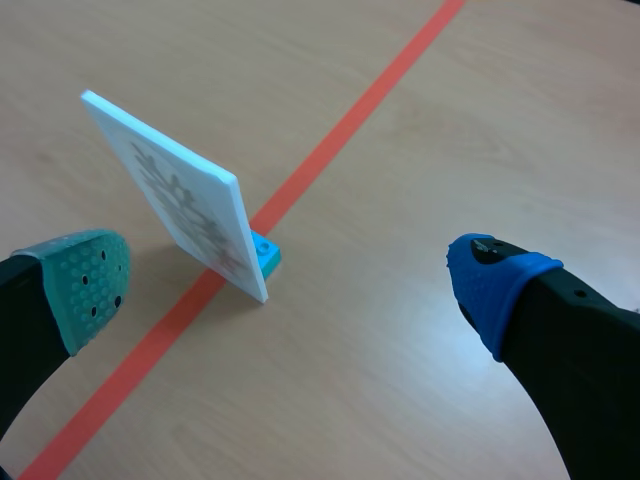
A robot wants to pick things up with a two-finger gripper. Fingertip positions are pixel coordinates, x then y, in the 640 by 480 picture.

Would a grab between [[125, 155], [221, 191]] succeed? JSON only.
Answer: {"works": false, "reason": "too_narrow"}

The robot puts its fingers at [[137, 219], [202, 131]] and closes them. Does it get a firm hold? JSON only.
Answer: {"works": true}

